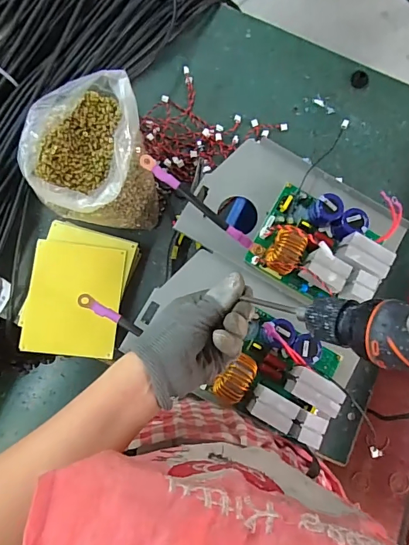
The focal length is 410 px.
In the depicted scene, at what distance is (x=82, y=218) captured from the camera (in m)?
0.523

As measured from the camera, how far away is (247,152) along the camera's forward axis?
1.821 ft

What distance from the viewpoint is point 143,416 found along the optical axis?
1.091 feet

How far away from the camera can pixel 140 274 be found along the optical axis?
614 millimetres

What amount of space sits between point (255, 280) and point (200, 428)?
20.6 centimetres

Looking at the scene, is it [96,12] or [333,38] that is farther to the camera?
[333,38]

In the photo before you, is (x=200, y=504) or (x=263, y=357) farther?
(x=263, y=357)

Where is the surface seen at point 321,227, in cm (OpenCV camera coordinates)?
(15.4, -5.9, 54.3)

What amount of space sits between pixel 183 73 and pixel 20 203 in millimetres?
322

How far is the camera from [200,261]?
538 millimetres

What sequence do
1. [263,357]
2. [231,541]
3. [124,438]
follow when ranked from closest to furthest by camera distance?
[231,541], [124,438], [263,357]

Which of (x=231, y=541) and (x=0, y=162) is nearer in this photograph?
(x=231, y=541)

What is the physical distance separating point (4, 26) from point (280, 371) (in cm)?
61.9

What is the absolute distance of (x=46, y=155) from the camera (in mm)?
520

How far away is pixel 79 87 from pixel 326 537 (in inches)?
19.91

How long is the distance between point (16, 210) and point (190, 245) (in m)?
0.252

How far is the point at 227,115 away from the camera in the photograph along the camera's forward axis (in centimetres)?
65.4

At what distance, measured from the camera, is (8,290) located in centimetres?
59.1

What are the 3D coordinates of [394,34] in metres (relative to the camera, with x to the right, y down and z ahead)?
(0.560, -0.701, 1.212)

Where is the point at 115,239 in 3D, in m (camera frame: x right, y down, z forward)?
(-0.127, -0.047, 0.588)

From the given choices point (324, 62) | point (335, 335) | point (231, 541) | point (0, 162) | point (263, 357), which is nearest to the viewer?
point (231, 541)

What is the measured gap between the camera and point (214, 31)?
66.3cm

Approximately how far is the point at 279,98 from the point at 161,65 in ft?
0.640
